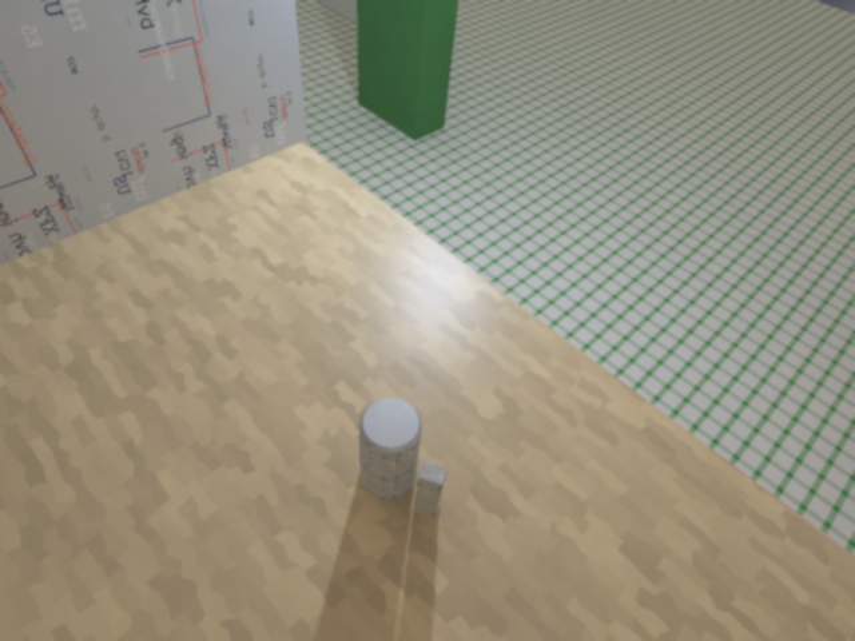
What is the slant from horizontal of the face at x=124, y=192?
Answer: approximately 90°
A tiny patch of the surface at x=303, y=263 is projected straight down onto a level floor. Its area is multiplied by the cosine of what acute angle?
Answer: approximately 0°
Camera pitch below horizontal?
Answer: approximately 49°
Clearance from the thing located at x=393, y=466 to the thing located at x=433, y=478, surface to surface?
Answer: approximately 12 millimetres
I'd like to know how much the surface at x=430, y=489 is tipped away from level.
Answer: approximately 89°
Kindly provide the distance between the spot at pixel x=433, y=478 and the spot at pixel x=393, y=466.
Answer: approximately 44 millimetres
